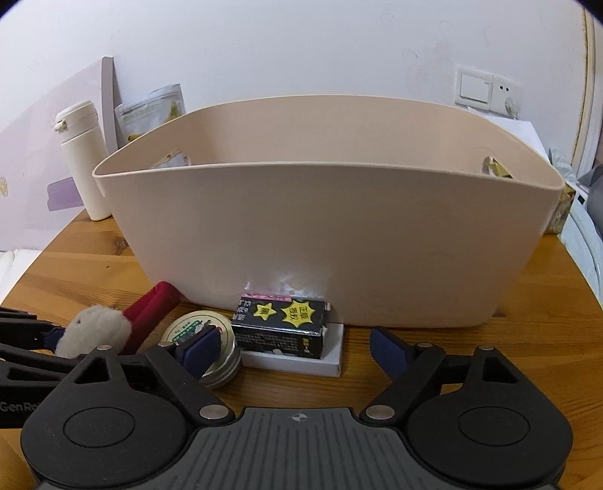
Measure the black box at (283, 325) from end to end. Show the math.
True size ≈ 5.0 cm
Endpoints: (231, 319), (325, 330)
Size in the image = sqrt((325 - 231)^2 + (330 - 319)^2) = 95 px
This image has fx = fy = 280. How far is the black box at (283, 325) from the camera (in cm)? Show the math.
Depth = focal length * true size / size in the image = 280 * 5.0 / 95 = 14.7 cm
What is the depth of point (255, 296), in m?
0.158
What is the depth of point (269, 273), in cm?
14.5
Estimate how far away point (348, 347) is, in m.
0.169
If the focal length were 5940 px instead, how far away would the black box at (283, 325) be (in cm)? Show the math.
Depth = focal length * true size / size in the image = 5940 * 5.0 / 95 = 312.6 cm
